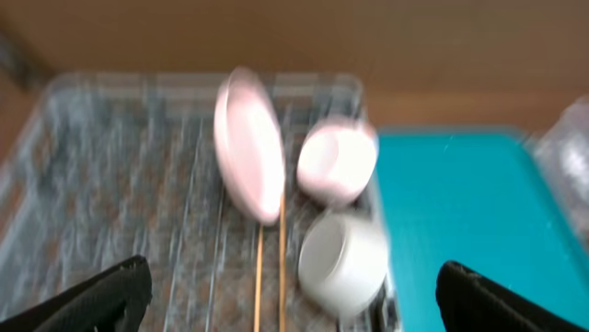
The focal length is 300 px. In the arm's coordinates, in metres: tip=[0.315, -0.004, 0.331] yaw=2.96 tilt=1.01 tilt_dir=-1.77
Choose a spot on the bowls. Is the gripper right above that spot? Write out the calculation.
Bowls: pixel (336, 161)
Going straight down, the gripper lands at: (286, 331)
Offset right in the image ≈ 0.059 m
Offset up in the image ≈ 0.188 m
Image right, in the arm's axes = (cos(yaw), sin(yaw)) = (cos(2.96), sin(2.96)) = (-0.984, 0.181)
Image up, in the arm's axes = (-sin(yaw), cos(yaw)) = (-0.181, -0.984)
Move = offset right · image right + offset up · image up = 0.059 · (-0.984, 0.181) + 0.188 · (-0.181, -0.984) = (-0.092, -0.174) m
Target = tip + move = (0.315, -0.004) + (-0.092, -0.174) = (0.223, -0.178) m
Distance to move = √((-0.092)² + (-0.174)²) = 0.197 m
Lined up (within 0.02 m)? 0.197 ≥ 0.02, so no
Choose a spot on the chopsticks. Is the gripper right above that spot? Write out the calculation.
Chopsticks: pixel (259, 276)
Going straight down, the gripper lands at: (286, 331)
Offset right in the image ≈ -0.040 m
Offset up in the image ≈ 0.066 m
Image right, in the arm's axes = (cos(yaw), sin(yaw)) = (cos(2.96), sin(2.96)) = (-0.984, 0.181)
Image up, in the arm's axes = (-sin(yaw), cos(yaw)) = (-0.181, -0.984)
Move = offset right · image right + offset up · image up = -0.040 · (-0.984, 0.181) + 0.066 · (-0.181, -0.984) = (0.027, -0.072) m
Target = tip + move = (0.315, -0.004) + (0.027, -0.072) = (0.342, -0.076) m
Distance to move = √(0.027² + (-0.072)²) = 0.077 m
Lined up (within 0.02 m)? 0.077 ≥ 0.02, so no
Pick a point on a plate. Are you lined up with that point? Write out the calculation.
Plate: pixel (246, 143)
Going straight down, the gripper lands at: (286, 331)
Offset right in the image ≈ -0.061 m
Offset up in the image ≈ 0.222 m
Image right, in the arm's axes = (cos(yaw), sin(yaw)) = (cos(2.96), sin(2.96)) = (-0.984, 0.181)
Image up, in the arm's axes = (-sin(yaw), cos(yaw)) = (-0.181, -0.984)
Move = offset right · image right + offset up · image up = -0.061 · (-0.984, 0.181) + 0.222 · (-0.181, -0.984) = (0.020, -0.229) m
Target = tip + move = (0.315, -0.004) + (0.020, -0.229) = (0.335, -0.233) m
Distance to move = √(0.020² + (-0.229)²) = 0.230 m
Lined up (within 0.02 m)? 0.230 ≥ 0.02, so no
